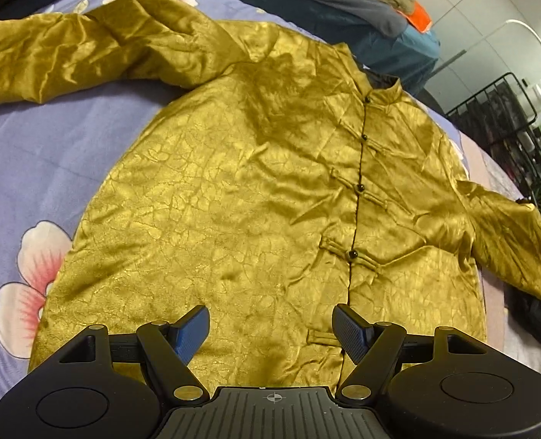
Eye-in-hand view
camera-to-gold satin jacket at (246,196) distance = 0.241 metres
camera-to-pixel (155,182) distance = 0.198 metres
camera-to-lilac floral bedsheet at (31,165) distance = 0.191 metres
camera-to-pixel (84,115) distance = 0.229 metres
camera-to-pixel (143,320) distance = 0.165 metres
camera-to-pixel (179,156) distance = 0.211 metres
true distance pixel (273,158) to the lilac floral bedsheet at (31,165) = 0.235 metres
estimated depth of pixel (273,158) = 0.264 metres
